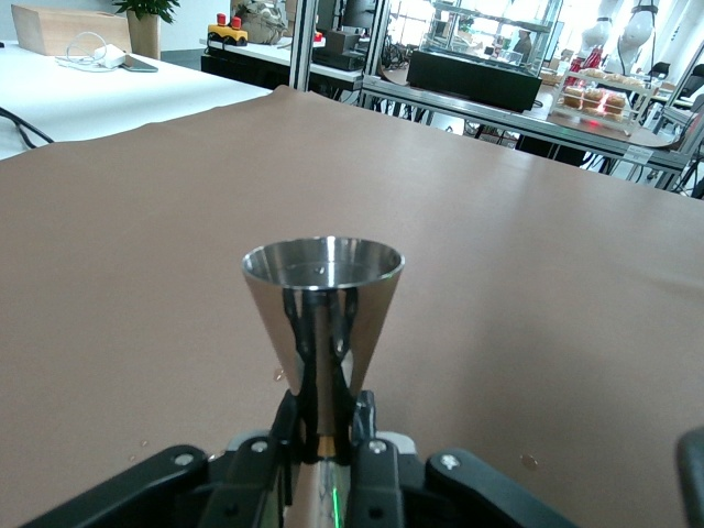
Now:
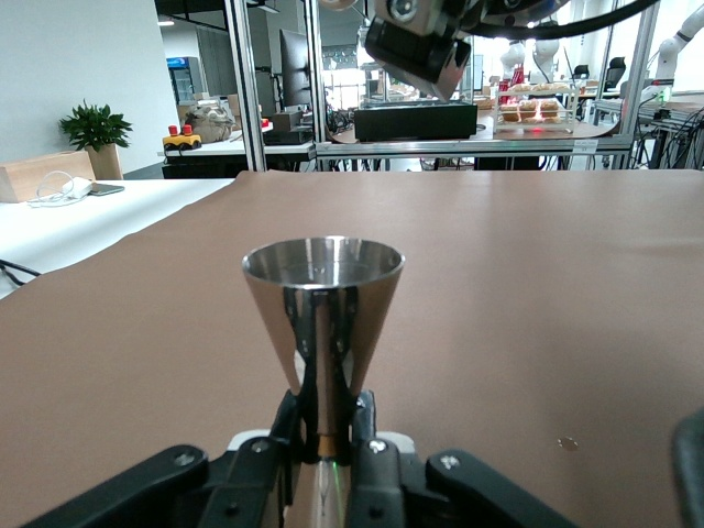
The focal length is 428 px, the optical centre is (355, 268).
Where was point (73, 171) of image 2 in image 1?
[108, 36]
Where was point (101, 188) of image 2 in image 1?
[134, 63]
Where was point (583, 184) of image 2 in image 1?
[623, 195]
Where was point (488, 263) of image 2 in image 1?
[504, 254]
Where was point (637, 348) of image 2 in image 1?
[624, 383]
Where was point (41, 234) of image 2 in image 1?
[63, 98]
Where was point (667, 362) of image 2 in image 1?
[648, 406]
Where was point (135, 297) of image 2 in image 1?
[144, 192]
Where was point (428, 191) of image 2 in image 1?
[464, 160]
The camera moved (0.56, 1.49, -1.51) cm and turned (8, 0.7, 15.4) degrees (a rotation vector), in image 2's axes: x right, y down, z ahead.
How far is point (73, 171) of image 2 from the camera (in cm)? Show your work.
In image 1: (108, 36)
Lens distortion: small
Corrected for the turn = (108, 36) rotated by (-8, -0.7, -15.4) degrees = (71, 176)
Parallax in y = 176 - 171 = 5 px, too small to triangulate
Depth by eye ≈ 121.7 cm
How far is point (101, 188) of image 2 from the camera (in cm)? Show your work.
In image 1: (134, 63)
Lens distortion: small
Corrected for the turn = (134, 63) rotated by (-8, -0.7, -15.4) degrees = (100, 193)
Parallax in y = 193 - 188 = 5 px, too small to triangulate
Depth by eye ≈ 115.7 cm
